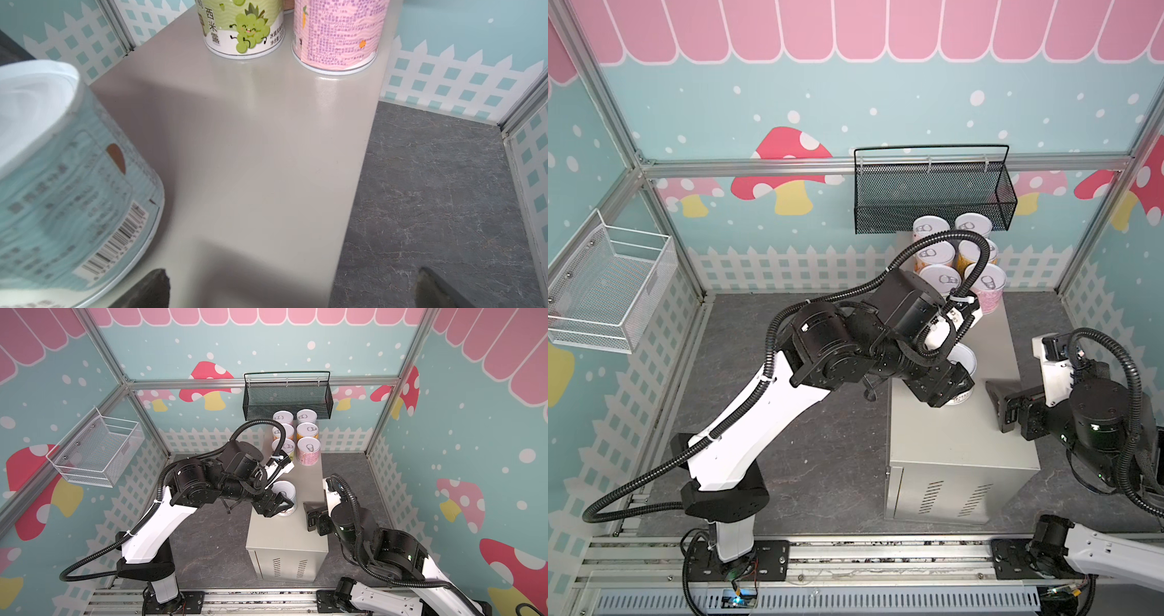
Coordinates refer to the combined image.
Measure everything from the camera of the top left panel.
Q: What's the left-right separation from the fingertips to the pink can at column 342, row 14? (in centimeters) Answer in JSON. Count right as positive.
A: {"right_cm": 3.6}
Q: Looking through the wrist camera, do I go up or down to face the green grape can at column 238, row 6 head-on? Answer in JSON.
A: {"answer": "up"}
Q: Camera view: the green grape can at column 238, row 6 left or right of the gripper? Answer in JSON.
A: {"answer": "left"}
